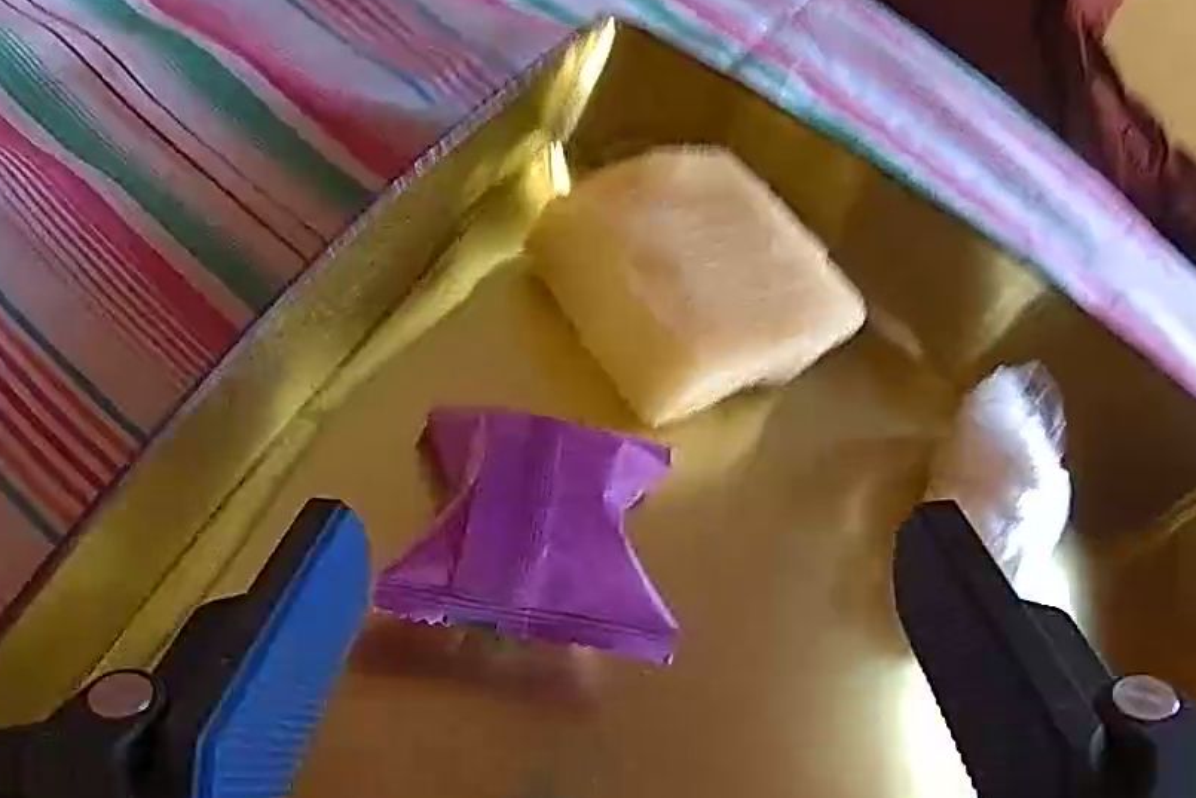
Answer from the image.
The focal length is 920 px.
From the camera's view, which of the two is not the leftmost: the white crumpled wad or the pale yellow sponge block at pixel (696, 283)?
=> the white crumpled wad
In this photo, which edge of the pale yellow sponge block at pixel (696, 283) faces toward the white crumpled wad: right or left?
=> right
